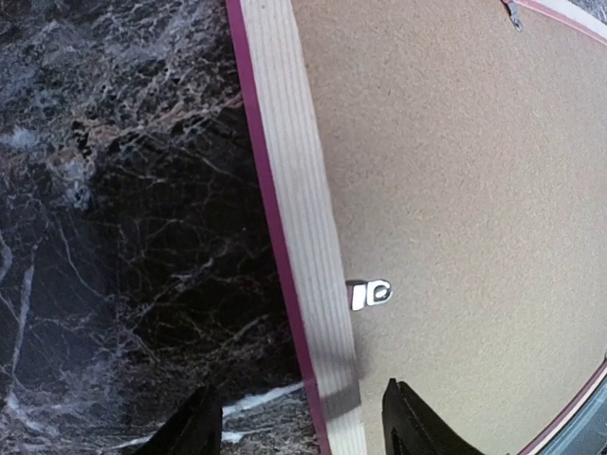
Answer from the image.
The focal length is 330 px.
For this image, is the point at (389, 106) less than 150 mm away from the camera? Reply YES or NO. YES.
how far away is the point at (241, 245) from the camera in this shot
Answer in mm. About 99 mm.
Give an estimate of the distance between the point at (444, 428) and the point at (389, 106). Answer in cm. About 9.4 cm.
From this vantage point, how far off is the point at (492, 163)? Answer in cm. About 11.4 cm.
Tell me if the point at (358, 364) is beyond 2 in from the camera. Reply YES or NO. YES.
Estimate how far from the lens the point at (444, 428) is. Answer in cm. About 6.1 cm.
